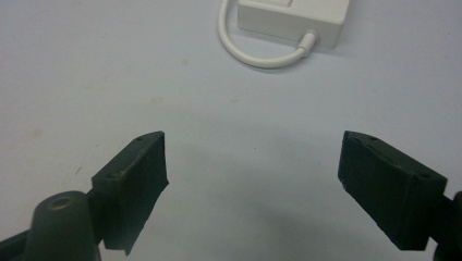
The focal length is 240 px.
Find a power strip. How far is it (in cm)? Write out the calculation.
Position in the image: (282, 19)
Edges: (238, 23), (342, 23)
Span in pixels = 342 − 238 = 104 px
Actual span ≈ 8.5 cm
Distance from the camera = focal length × actual span / span in pixels = 240 × 8.5 / 104 = 19.6 cm
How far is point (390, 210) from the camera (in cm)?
7.1
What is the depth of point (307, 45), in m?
0.184
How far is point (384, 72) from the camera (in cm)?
18.1
